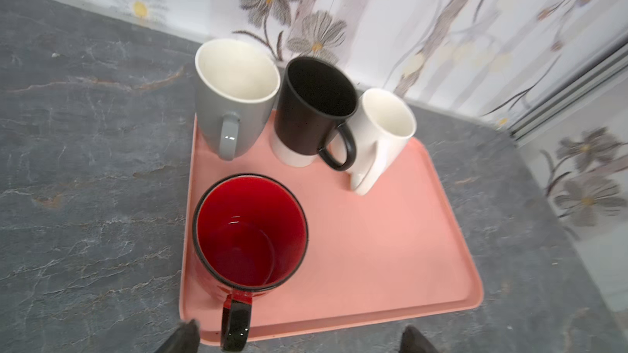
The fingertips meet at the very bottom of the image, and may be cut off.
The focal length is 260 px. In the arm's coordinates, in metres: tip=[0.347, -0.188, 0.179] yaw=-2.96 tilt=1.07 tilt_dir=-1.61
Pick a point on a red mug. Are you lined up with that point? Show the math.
Red mug: at (250, 228)
Where the gripper would land if lowered vertically: (242, 351)
Offset right in the image ~ 0.009 m
Offset up in the image ~ 0.107 m
Image right, in the arm's axes = (cos(yaw), sin(yaw)) = (cos(-2.96), sin(-2.96)) = (-0.984, -0.181)
Image up, in the arm's axes = (-sin(yaw), cos(yaw)) = (0.181, -0.984)
Move = offset right * image right + offset up * image up = 0.009 * (-0.984, -0.181) + 0.107 * (0.181, -0.984) = (0.011, -0.107) m
Goal = tip + move = (0.347, -0.188) + (0.011, -0.107) = (0.358, -0.295) m
Distance to move = sqrt(0.011**2 + (-0.107)**2) = 0.108 m
Lined up (within 0.02 m)? 0.108 >= 0.02, so no
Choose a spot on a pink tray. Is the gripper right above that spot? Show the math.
Pink tray: at (387, 267)
Where the gripper would land if lowered vertically: (242, 351)
Offset right in the image ~ 0.187 m
Offset up in the image ~ 0.089 m
Image right, in the arm's axes = (cos(yaw), sin(yaw)) = (cos(-2.96), sin(-2.96)) = (-0.984, -0.181)
Image up, in the arm's axes = (-sin(yaw), cos(yaw)) = (0.181, -0.984)
Move = offset right * image right + offset up * image up = 0.187 * (-0.984, -0.181) + 0.089 * (0.181, -0.984) = (-0.168, -0.121) m
Goal = tip + move = (0.347, -0.188) + (-0.168, -0.121) = (0.179, -0.309) m
Distance to move = sqrt((-0.168)**2 + (-0.121)**2) = 0.207 m
Lined up (within 0.02 m)? 0.207 >= 0.02, so no
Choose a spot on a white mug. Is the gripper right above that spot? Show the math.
White mug: at (372, 123)
Where the gripper would land if lowered vertically: (242, 351)
Offset right in the image ~ 0.129 m
Offset up in the image ~ 0.221 m
Image right, in the arm's axes = (cos(yaw), sin(yaw)) = (cos(-2.96), sin(-2.96)) = (-0.984, -0.181)
Image up, in the arm's axes = (-sin(yaw), cos(yaw)) = (0.181, -0.984)
Move = offset right * image right + offset up * image up = 0.129 * (-0.984, -0.181) + 0.221 * (0.181, -0.984) = (-0.087, -0.241) m
Goal = tip + move = (0.347, -0.188) + (-0.087, -0.241) = (0.260, -0.429) m
Distance to move = sqrt((-0.087)**2 + (-0.241)**2) = 0.256 m
Lined up (within 0.02 m)? 0.256 >= 0.02, so no
